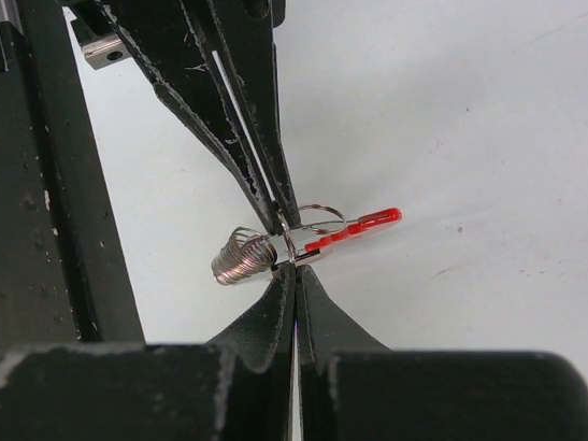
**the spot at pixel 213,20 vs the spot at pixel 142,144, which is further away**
The spot at pixel 142,144

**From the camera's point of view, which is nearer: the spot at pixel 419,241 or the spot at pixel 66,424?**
The spot at pixel 66,424

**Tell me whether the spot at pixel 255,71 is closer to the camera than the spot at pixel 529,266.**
Yes

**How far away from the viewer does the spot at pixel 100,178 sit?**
32.0 centimetres

